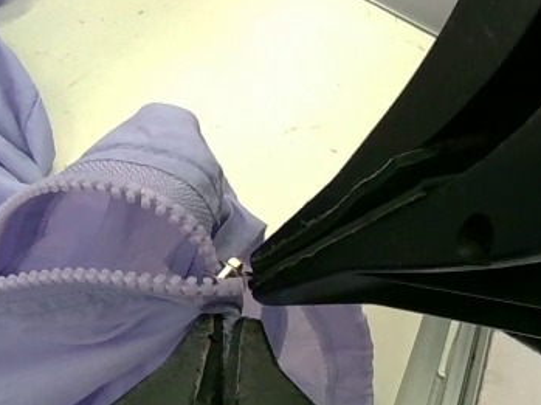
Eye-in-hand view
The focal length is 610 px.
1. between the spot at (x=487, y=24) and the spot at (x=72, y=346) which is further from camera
The spot at (x=72, y=346)
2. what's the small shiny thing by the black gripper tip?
a metal zipper slider or pull
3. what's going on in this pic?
Black gripper fingers are at the zipper of a lilac garment or piece of fabric lying on a pale surface.
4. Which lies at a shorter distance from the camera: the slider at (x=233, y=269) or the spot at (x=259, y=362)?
The spot at (x=259, y=362)
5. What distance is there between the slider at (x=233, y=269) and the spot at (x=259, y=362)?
46 mm
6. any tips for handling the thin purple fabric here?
Grip it gently and keep loose folds clear of the zipper teeth so they don't snag.
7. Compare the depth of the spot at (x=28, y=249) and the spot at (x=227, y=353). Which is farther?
The spot at (x=28, y=249)
